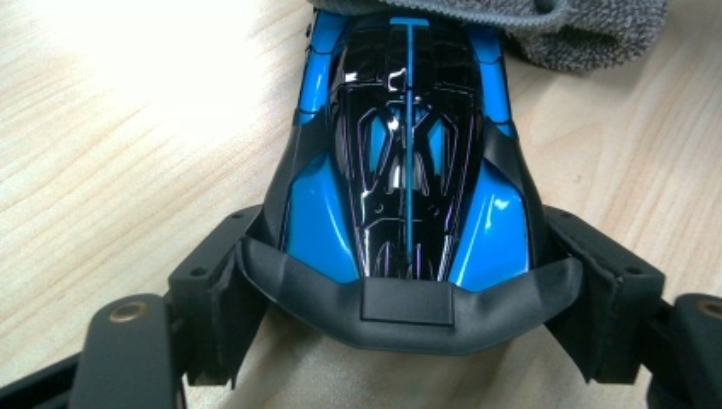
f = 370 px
distance from the glossy blue-and-black toy car seen at column 409, row 154 to the spot at pixel column 288, row 322: 6 centimetres
the spot at pixel column 246, row 324 → the spot at pixel column 111, row 89 length: 12 centimetres
nearer item, the glossy blue-and-black toy car seen at column 409, row 154 vs the spot at pixel column 685, row 109: the glossy blue-and-black toy car seen at column 409, row 154
the spot at pixel column 246, row 324 vs the spot at pixel column 106, row 97 farther: the spot at pixel column 106, row 97
farther from camera (the spot at pixel column 111, row 89 vs the spot at pixel column 309, row 300): the spot at pixel column 111, row 89
